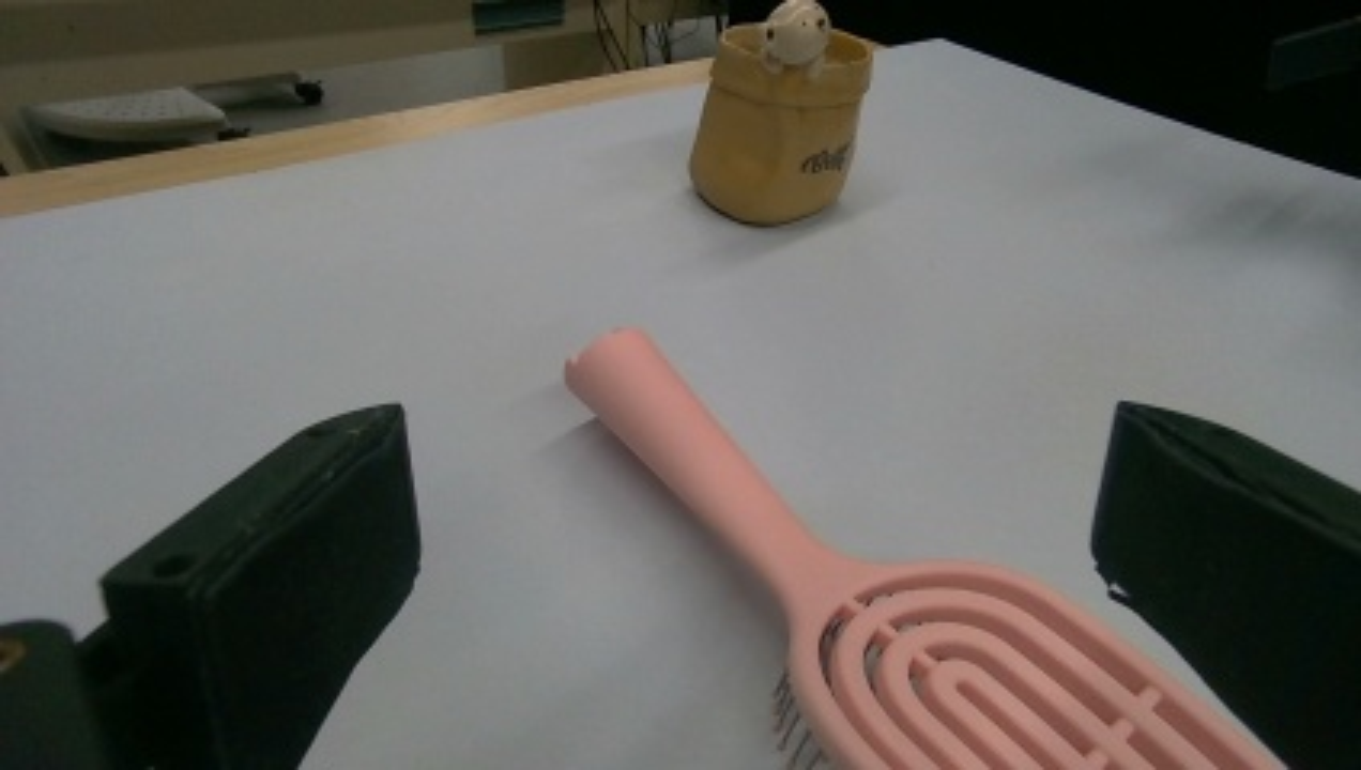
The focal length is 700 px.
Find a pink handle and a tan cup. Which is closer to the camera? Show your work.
Pink handle: at (627, 380), depth ≈ 20.8 cm
Tan cup: at (771, 152), depth ≈ 32.6 cm
Depths: 20.8 < 32.6
Answer: pink handle
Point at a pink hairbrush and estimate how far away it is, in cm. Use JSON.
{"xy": [951, 672], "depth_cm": 14.8}
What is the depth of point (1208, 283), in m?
0.35
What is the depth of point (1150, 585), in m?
0.08
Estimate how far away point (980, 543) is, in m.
0.21
